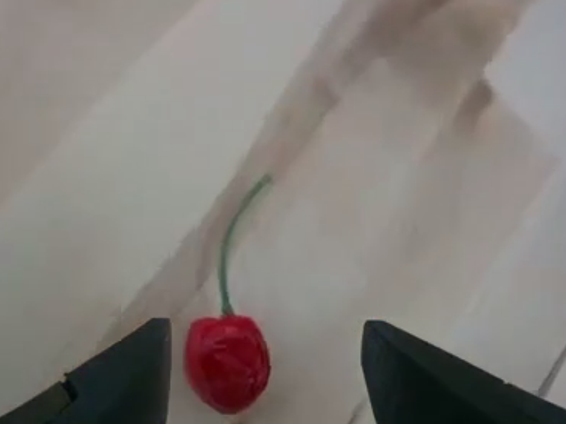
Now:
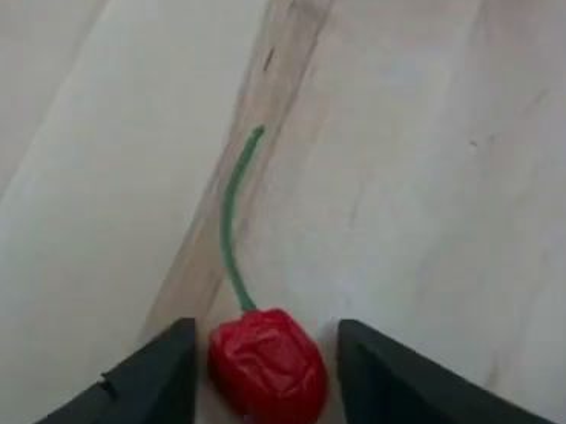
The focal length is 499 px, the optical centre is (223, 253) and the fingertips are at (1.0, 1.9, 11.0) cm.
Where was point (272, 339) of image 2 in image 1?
[239, 338]
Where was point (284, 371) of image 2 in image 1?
[243, 363]
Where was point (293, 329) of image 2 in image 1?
[256, 334]
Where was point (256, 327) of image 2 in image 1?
[229, 327]
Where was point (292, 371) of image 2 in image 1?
[249, 364]
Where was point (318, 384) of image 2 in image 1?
[263, 377]
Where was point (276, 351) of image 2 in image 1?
[241, 348]
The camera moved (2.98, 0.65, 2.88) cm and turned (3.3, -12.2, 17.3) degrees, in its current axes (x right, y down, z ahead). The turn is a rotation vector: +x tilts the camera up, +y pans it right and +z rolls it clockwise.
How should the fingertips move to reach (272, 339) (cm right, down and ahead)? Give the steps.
Same point in image 1: (239, 338)
Lens distortion: small
With the camera's turn undone = (239, 338) rotated by (-3.3, 12.2, -17.3) degrees = (378, 346)
Disparity in x = 378 − 272 = 106 px
Pixels from centre = 378 − 223 = 155 px
Depth = (focal length × move right − pixels from centre × move ahead) / disparity = (499 × 2.98 − 155 × 2.88) / 106 = (1487.02 − 446.4) / 106 = 1040.62 / 106 = 9.8 cm
Right of the camera = (x − centre x) × depth / focal length = (272 − 223) × 9.8 / 499 = 1.0 cm
Down from the camera = (y − centre y) × depth / focal length = (339 − 253) × 9.8 / 499 = 1.7 cm
Offset = (right, down, depth) − fingertips = (1.0, 1.7, 9.8) − (1.0, 1.9, 11.0) = (0.0, -0.2, -1.2) cm
Would the fingertips close on that exact spot? yes
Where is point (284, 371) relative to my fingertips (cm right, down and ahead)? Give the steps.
Same point in image 1: (243, 363)
Lens distortion: small
With the camera's turn undone = (243, 363) rotated by (-3.3, 12.2, -17.3) degrees = (390, 370)
Disparity in x = 390 − 284 = 106 px
Pixels from centre = 390 − 223 = 167 px
Depth = (focal length × move right − pixels from centre × move ahead) / disparity = (499 × 2.98 − 167 × 2.88) / 106 = (1487.02 − 480.96) / 106 = 1006.06 / 106 = 9.5 cm
Right of the camera = (x − centre x) × depth / focal length = (284 − 223) × 9.5 / 499 = 1.2 cm
Down from the camera = (y − centre y) × depth / focal length = (371 − 253) × 9.5 / 499 = 2.2 cm
Offset = (right, down, depth) − fingertips = (1.2, 2.2, 9.5) − (1.0, 1.9, 11.0) = (0.2, 0.3, -1.5) cm
Would the fingertips close on that exact spot? yes
